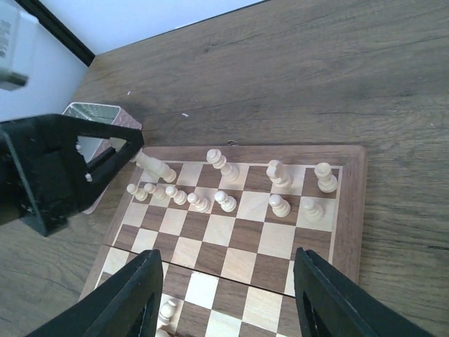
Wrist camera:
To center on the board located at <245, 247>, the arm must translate right.
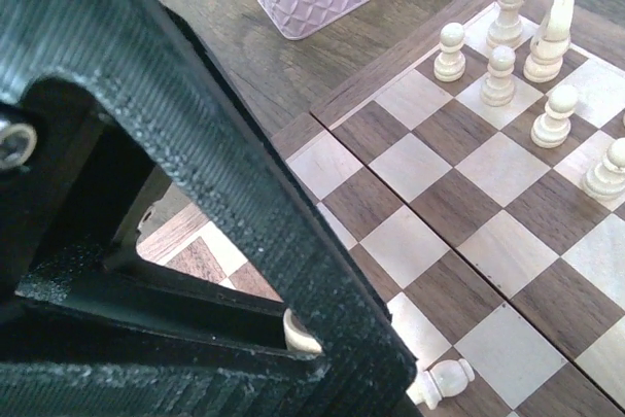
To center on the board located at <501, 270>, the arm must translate right.
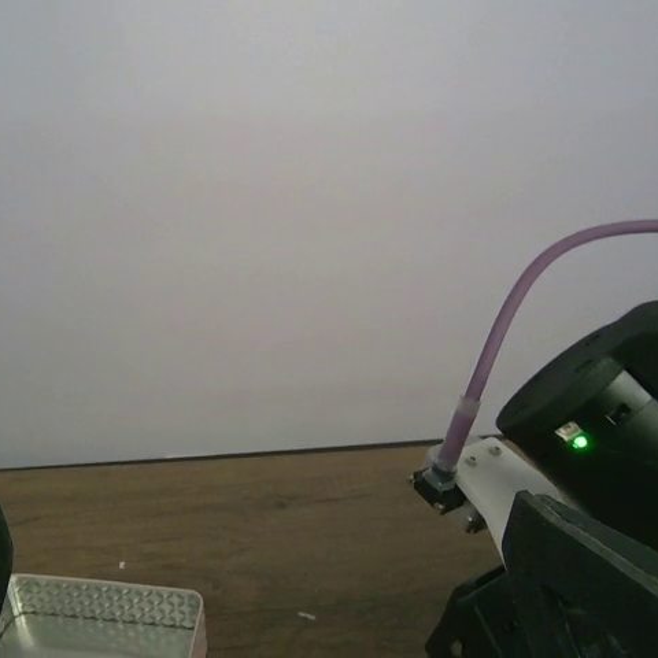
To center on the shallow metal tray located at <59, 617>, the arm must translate left.
